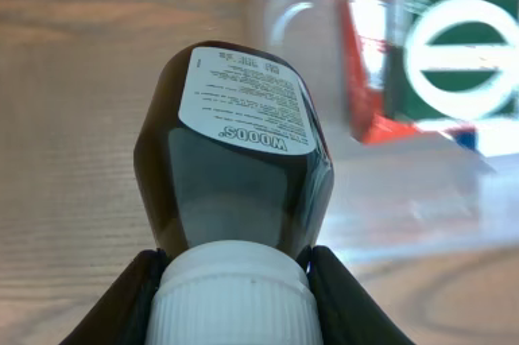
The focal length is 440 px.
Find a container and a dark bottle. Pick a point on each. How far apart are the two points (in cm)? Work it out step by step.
Container: at (428, 198), depth ~ 29.6 cm
Dark bottle: at (233, 158), depth ~ 9.8 cm
Gap across the image ~ 14.5 cm
Depth gap = 29.6 - 9.8 = 19.8 cm
Distance = sqrt(gap across the image**2 + depth gap**2) = sqrt(14.5**2 + 19.8**2) = 24.5 cm
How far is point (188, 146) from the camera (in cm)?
10.1
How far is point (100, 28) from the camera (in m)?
0.266
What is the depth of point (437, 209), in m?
0.298
